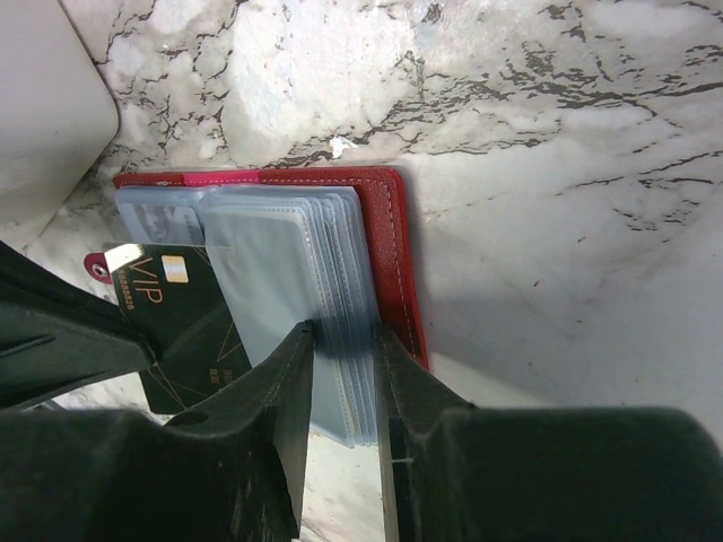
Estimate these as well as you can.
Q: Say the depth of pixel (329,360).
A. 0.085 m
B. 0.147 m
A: B.
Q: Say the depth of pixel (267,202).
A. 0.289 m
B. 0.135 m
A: B.
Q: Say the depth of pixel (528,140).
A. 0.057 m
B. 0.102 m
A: B.
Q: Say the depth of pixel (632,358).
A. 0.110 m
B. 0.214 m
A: A.
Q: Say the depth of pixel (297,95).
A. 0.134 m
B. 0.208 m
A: A.
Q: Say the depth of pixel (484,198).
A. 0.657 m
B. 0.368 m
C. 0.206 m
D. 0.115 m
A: D.
